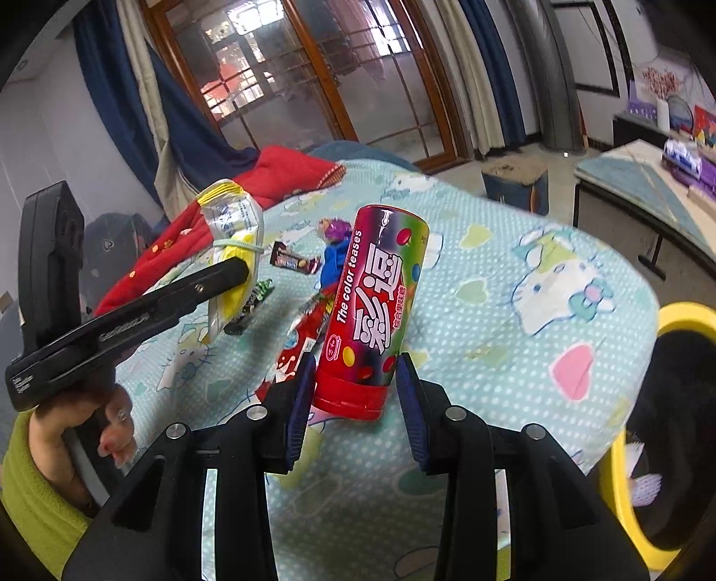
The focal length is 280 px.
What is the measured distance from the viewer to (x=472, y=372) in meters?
0.142

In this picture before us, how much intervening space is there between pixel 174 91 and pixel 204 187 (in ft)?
2.245

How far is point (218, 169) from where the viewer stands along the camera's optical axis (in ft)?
4.086

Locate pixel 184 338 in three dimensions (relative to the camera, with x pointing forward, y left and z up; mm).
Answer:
(285, 208, -55)

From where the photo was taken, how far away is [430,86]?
152.9cm

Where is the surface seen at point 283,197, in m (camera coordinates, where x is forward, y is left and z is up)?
(0.525, 0.149, 0.197)

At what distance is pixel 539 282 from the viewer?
17.1 centimetres

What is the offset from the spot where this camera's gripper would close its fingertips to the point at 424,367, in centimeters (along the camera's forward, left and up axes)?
(3.4, -4.1, -0.9)

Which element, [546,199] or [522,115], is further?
[522,115]

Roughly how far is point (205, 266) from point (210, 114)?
1516mm

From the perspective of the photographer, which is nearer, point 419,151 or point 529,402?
point 529,402

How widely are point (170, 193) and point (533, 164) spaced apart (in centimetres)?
174.9

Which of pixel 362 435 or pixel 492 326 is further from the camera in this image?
pixel 492 326

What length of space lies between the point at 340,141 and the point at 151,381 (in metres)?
1.433

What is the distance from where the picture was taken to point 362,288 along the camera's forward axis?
10.8 cm

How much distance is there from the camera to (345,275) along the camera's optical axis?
4.47 inches

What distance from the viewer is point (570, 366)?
0.115m

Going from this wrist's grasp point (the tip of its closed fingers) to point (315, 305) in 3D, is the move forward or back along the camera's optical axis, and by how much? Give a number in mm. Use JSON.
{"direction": "forward", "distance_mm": 68}

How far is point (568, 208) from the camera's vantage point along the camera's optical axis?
1037 millimetres

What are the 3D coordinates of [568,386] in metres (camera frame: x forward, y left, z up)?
(0.110, -0.115, -0.051)

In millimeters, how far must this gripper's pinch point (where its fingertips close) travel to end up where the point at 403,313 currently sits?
38

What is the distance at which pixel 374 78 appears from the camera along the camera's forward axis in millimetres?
1456

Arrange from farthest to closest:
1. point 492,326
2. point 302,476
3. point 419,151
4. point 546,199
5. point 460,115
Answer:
point 419,151, point 460,115, point 546,199, point 492,326, point 302,476

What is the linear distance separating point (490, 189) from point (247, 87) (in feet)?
5.121

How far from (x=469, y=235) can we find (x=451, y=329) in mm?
116

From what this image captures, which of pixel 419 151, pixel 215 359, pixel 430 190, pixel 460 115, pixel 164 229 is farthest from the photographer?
pixel 419 151

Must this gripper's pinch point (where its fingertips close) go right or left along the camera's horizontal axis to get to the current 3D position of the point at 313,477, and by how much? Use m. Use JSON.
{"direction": "left", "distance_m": 0.025}
